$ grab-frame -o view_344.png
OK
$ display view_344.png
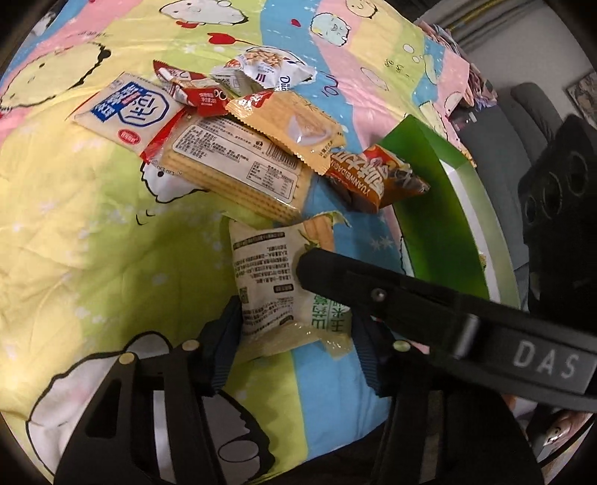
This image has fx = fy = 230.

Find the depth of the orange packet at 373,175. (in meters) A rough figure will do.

0.15 m

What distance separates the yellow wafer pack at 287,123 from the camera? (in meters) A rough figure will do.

0.14 m

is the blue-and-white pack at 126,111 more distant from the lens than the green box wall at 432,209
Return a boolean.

False

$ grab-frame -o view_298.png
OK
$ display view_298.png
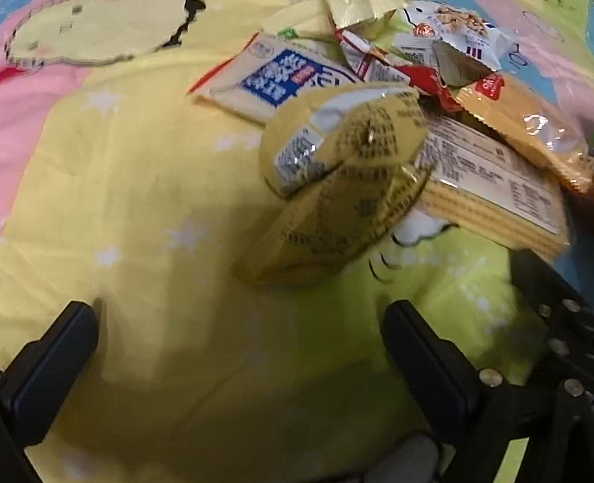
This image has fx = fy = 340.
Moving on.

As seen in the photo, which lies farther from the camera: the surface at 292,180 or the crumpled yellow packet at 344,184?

The surface at 292,180

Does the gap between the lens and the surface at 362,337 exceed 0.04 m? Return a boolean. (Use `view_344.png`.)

True

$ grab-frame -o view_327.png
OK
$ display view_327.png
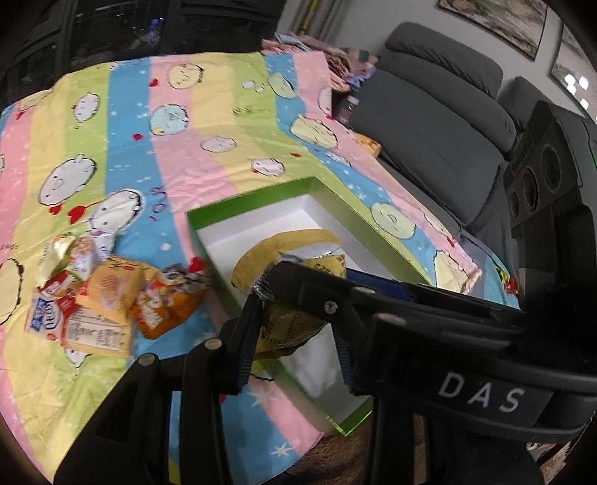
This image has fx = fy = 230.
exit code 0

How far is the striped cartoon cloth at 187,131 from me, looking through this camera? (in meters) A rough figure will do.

0.48 m

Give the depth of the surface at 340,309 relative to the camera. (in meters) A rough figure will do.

0.07 m

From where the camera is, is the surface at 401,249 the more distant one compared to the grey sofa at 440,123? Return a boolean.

False

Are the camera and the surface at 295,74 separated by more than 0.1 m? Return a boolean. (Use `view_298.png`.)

True

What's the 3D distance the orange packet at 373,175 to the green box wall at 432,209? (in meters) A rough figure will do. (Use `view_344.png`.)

0.08 m

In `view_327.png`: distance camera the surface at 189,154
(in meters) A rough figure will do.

0.42 m

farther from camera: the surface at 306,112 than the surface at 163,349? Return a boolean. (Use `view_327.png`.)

True

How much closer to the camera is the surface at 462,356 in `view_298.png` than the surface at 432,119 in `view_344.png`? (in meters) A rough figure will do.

0.47 m

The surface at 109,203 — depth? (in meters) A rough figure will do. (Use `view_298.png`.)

0.11 m

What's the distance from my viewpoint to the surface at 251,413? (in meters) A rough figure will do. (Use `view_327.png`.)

0.18 m

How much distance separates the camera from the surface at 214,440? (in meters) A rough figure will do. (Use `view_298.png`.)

0.08 m

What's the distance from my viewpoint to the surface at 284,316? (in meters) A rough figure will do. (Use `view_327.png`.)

0.10 m

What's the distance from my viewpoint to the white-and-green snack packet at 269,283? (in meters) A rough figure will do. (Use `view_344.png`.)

0.10 m

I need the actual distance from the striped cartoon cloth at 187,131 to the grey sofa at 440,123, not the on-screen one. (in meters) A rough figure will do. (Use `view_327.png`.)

0.82 m

